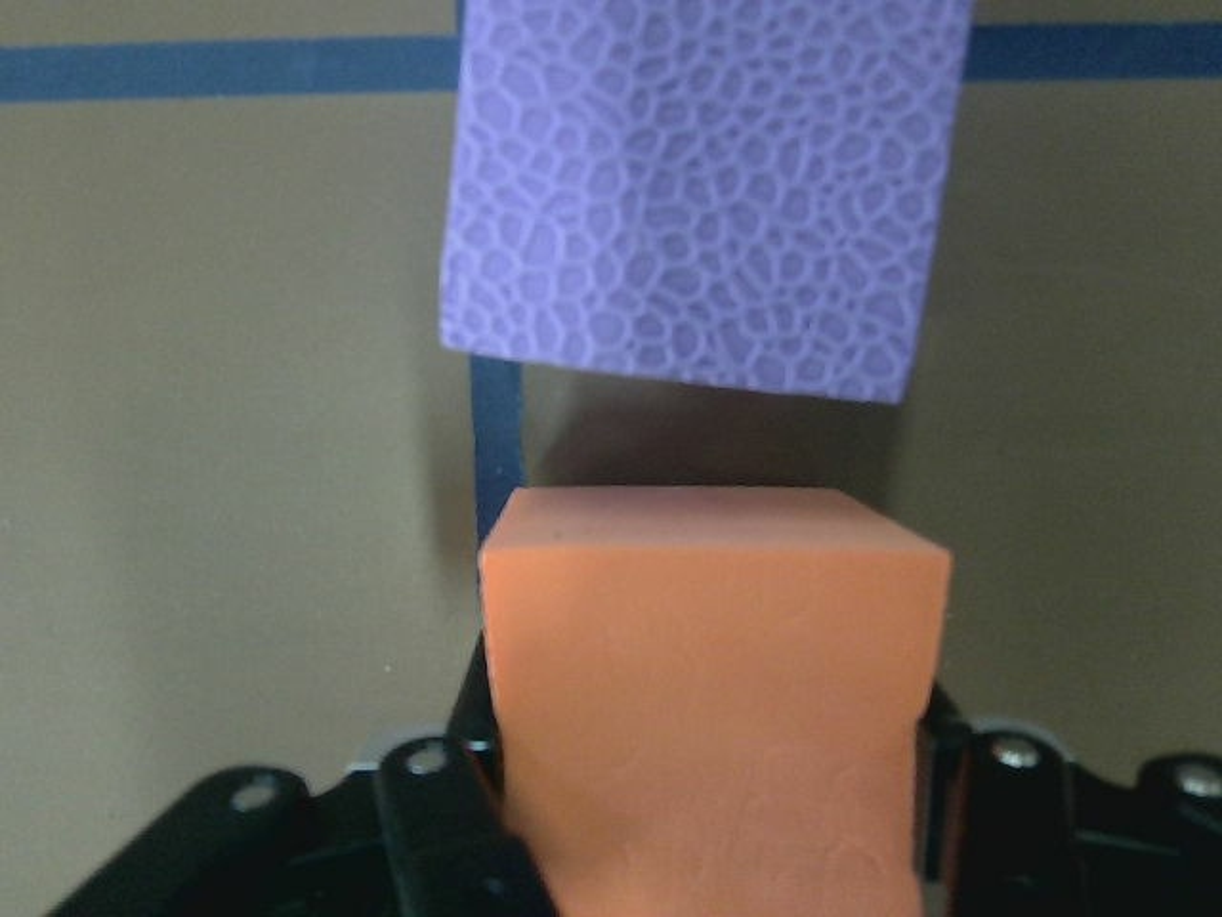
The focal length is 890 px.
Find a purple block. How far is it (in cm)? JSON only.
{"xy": [707, 191], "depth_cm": 10.6}
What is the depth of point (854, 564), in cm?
11.6
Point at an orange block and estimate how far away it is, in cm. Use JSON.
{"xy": [716, 707], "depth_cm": 11.9}
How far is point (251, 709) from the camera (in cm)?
18.7
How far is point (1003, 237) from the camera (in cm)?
17.0
